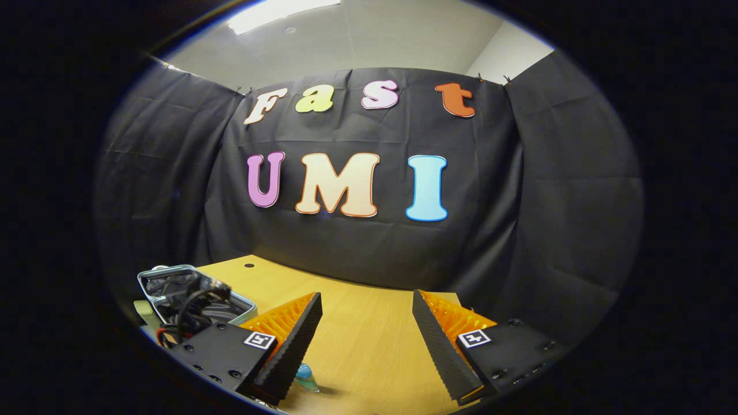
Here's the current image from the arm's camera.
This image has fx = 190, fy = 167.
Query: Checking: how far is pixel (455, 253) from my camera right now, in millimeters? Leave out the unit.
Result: 726
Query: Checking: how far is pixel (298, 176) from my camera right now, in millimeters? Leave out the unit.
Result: 831
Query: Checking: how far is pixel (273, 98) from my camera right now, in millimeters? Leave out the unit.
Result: 907
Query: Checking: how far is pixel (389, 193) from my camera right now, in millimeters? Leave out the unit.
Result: 776
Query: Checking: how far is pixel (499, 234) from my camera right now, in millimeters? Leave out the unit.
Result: 704
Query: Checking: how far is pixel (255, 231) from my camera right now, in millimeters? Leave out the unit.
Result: 874
